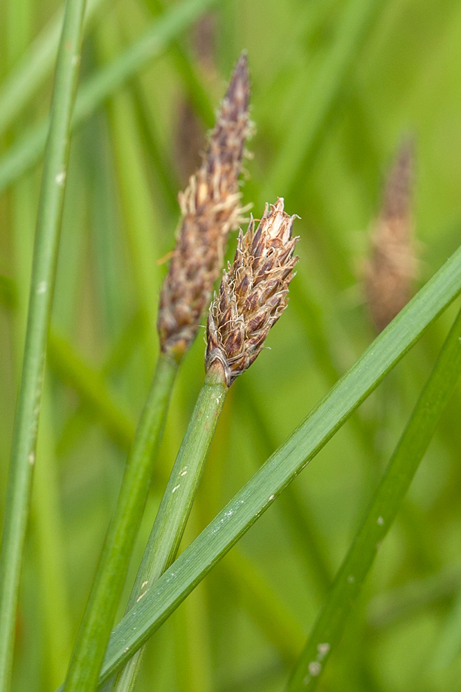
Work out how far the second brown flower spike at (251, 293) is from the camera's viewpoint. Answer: 0.060 m
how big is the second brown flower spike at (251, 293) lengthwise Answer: 0.013 m
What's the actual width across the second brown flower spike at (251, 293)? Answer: 0.004 m
